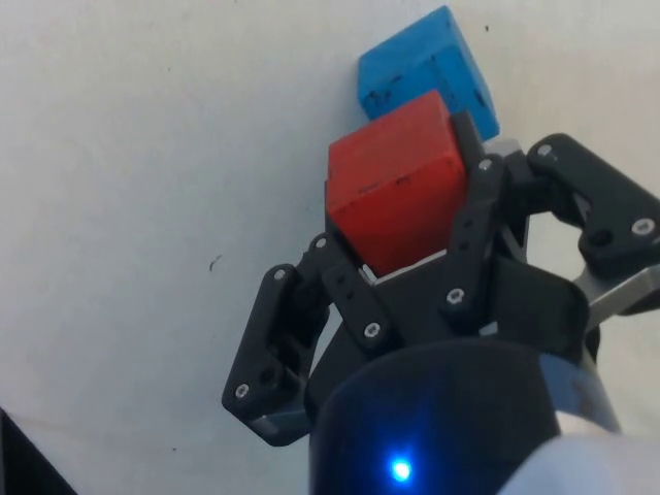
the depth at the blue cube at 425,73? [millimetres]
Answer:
276 mm.
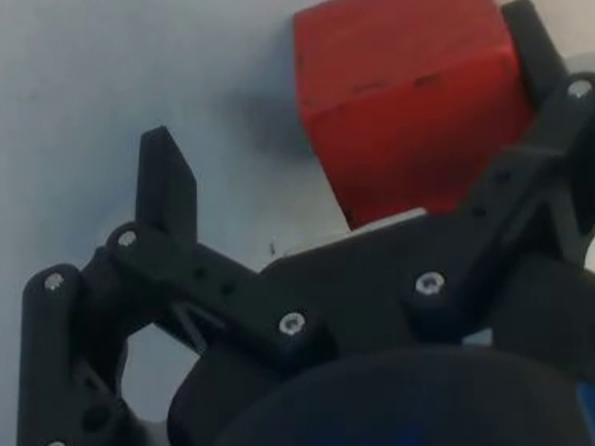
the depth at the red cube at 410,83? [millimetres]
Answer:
212 mm.
